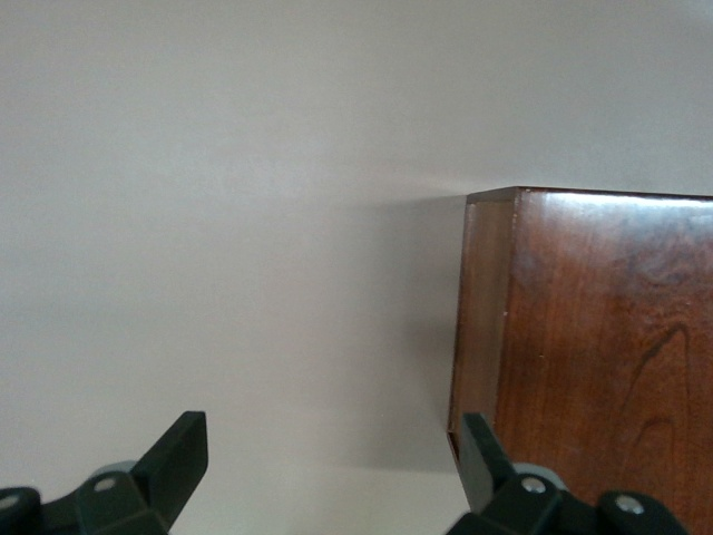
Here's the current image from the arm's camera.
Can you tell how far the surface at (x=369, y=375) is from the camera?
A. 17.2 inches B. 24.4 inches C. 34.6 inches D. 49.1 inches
B. 24.4 inches
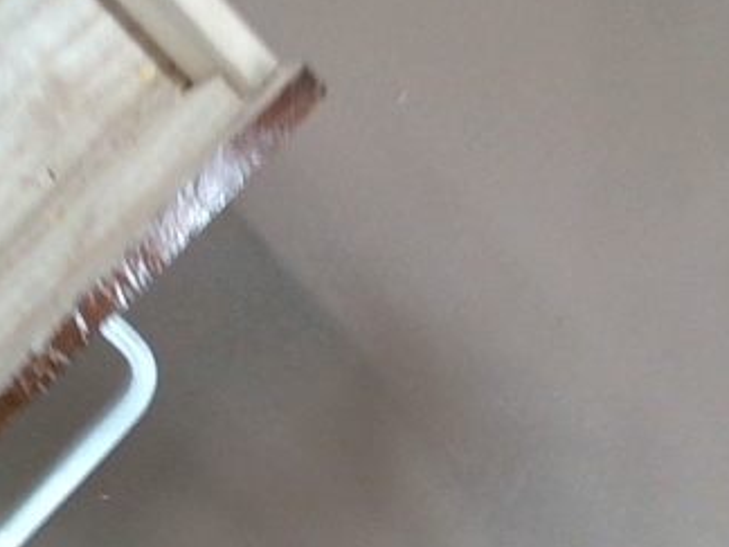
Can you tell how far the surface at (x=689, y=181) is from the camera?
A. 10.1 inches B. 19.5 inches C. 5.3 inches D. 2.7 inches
B. 19.5 inches
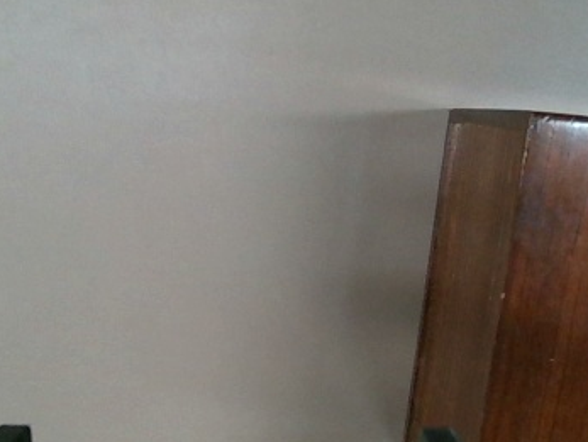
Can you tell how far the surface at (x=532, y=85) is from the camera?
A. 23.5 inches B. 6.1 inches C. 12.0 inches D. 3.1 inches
A. 23.5 inches
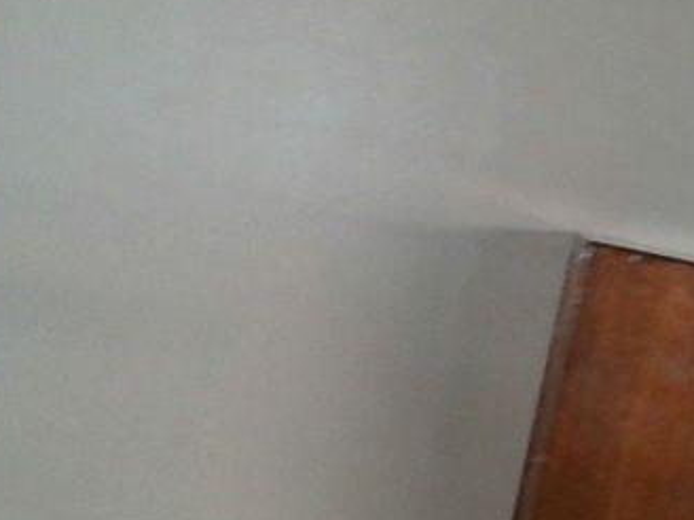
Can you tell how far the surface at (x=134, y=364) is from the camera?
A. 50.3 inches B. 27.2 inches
B. 27.2 inches
